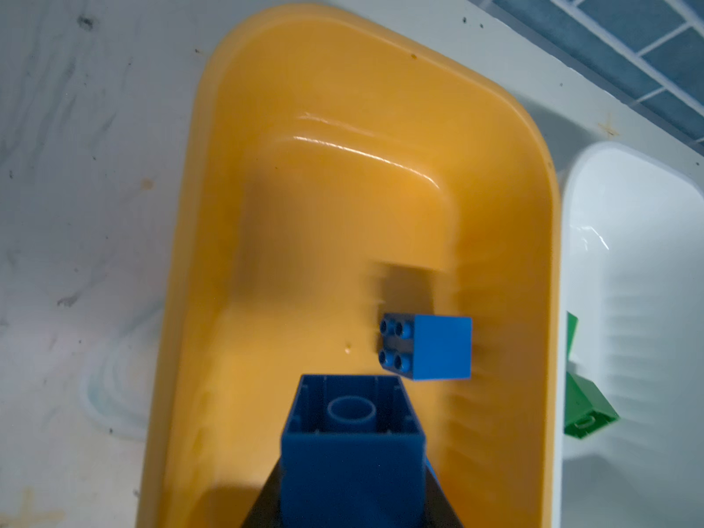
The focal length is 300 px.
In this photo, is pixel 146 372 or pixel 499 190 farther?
pixel 499 190

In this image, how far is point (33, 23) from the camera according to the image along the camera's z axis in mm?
137

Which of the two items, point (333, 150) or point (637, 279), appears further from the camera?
point (637, 279)

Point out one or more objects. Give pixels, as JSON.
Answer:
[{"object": "blue lego", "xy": [350, 457]}]

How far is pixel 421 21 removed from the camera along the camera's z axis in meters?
0.216

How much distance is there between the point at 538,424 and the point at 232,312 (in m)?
0.157

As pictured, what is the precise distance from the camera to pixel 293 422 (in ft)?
0.226

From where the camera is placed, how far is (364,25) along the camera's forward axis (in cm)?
11.8

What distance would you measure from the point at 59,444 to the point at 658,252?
384mm

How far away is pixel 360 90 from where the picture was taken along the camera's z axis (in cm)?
14.2

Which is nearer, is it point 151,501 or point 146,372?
point 151,501

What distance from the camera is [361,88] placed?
0.140 metres

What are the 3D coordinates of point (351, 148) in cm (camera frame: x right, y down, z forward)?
(-0.1, -6.1, 17.7)

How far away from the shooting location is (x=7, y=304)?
12.0cm

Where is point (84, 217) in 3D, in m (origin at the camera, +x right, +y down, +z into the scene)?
(-0.121, -0.020, 0.134)

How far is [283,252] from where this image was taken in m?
0.160

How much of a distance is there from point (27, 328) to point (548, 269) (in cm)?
23.5

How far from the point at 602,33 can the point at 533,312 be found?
283 mm
